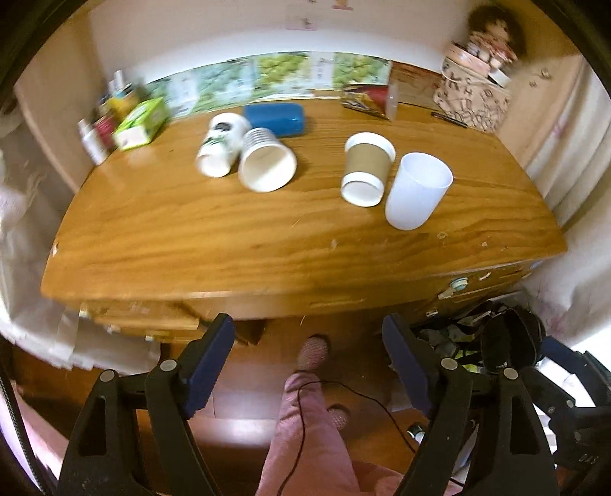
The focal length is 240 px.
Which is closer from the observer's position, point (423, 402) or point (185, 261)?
point (423, 402)

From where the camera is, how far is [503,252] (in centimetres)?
27.0

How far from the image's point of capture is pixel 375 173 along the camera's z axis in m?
0.260

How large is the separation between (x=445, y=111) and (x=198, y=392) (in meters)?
0.738

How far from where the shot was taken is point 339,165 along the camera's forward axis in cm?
33.6

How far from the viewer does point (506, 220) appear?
0.989ft

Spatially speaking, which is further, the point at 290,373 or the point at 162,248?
the point at 290,373

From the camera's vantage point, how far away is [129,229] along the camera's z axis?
27.8 centimetres

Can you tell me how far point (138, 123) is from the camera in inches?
13.21

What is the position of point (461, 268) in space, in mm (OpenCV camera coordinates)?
(202, 18, 256)

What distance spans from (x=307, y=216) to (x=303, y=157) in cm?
11.8

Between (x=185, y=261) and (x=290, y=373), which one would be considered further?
(x=290, y=373)

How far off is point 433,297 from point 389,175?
0.244 meters

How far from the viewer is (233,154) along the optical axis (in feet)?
0.984

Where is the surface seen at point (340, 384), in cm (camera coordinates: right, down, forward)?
(13.6, 51.0, 82.3)

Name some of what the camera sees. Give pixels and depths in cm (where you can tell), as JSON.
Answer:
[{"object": "wooden desk", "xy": [229, 237], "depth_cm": 27.2}, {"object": "white plastic cup", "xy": [417, 191], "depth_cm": 21.8}, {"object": "black bag", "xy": [508, 343]}, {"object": "upright brown-sleeved paper cup", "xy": [366, 170], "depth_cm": 25.7}, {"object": "patterned box", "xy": [471, 101], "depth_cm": 38.6}, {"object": "white printed cup", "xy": [221, 147], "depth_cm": 28.6}]

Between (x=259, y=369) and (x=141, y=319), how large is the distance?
587mm

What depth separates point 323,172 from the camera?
1.071 feet
